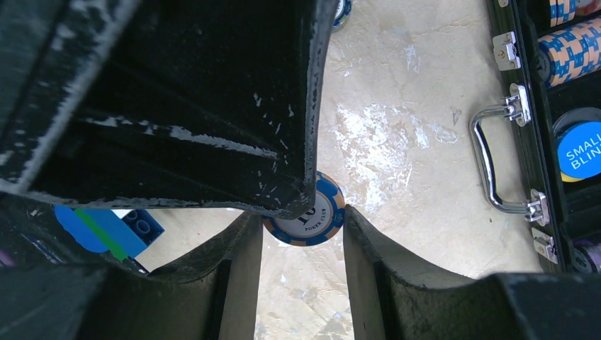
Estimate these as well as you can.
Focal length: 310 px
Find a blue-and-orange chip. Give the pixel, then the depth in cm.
x=306, y=219, 11.9 cm
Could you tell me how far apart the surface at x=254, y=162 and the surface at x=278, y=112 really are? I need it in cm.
roughly 1.6 cm
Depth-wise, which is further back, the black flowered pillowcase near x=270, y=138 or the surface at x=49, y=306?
not visible
